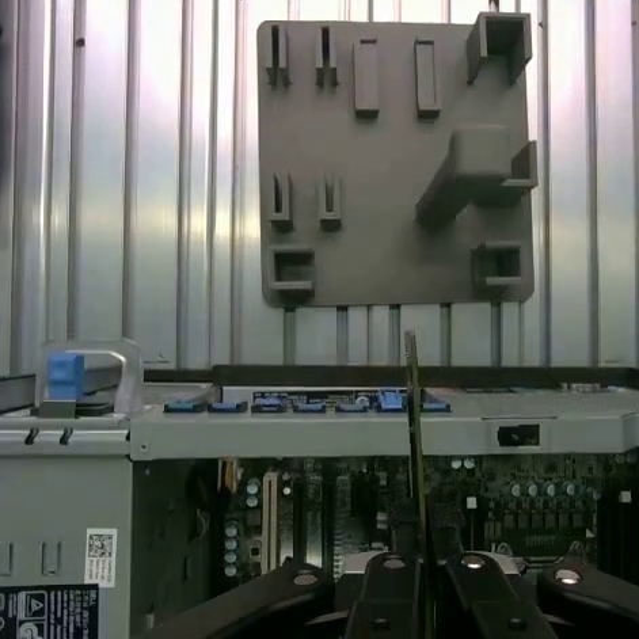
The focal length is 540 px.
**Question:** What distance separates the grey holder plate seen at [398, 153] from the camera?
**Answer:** approx. 40.9 centimeters

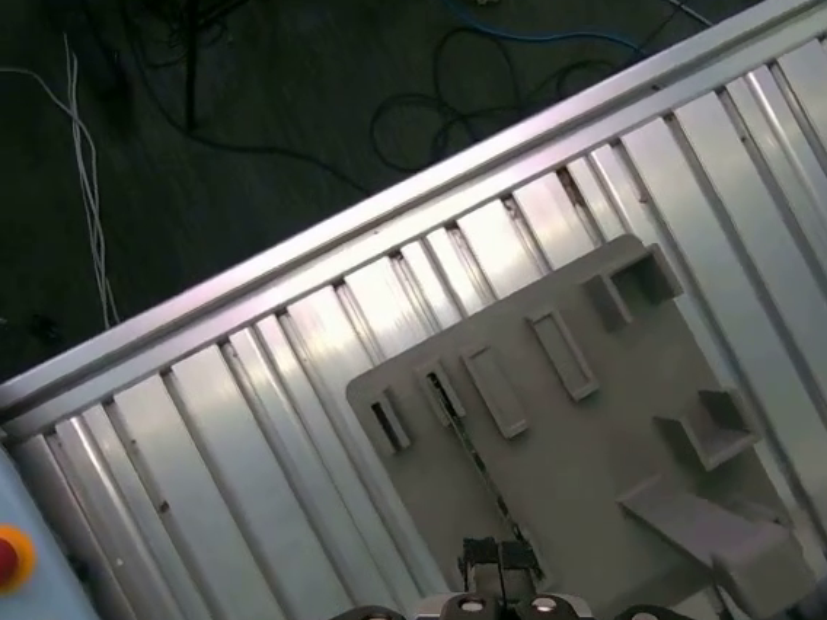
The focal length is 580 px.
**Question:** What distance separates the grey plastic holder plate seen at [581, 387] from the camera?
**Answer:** approx. 34.6 centimeters

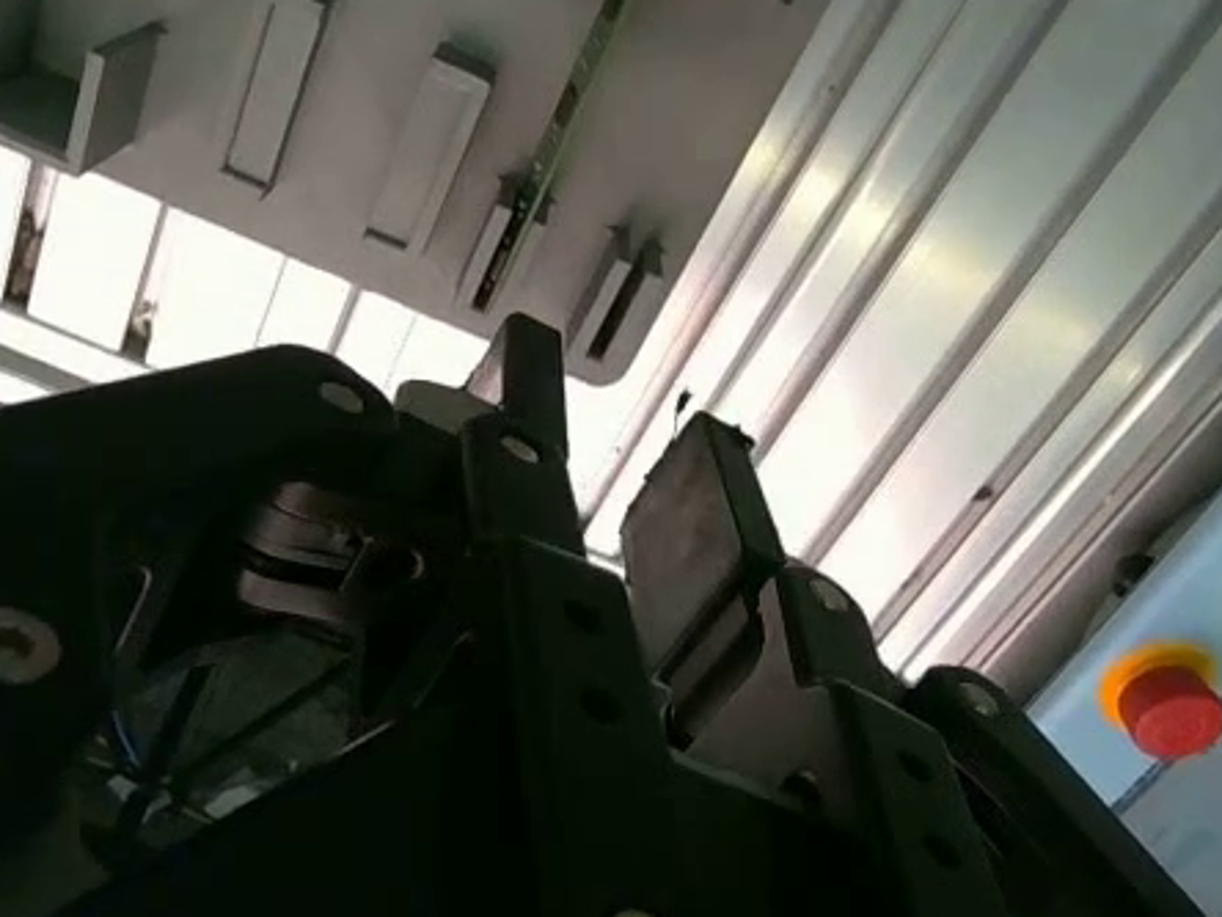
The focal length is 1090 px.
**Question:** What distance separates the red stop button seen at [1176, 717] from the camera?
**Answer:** approx. 33.6 centimeters

